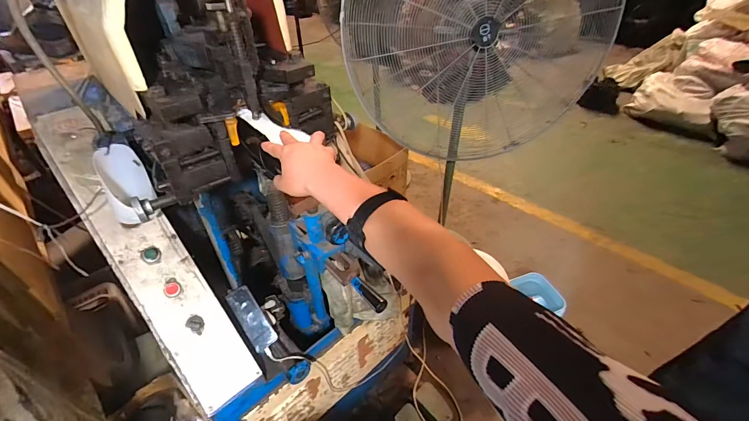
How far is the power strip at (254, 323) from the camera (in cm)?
85.8
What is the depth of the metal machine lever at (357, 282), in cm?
63.6
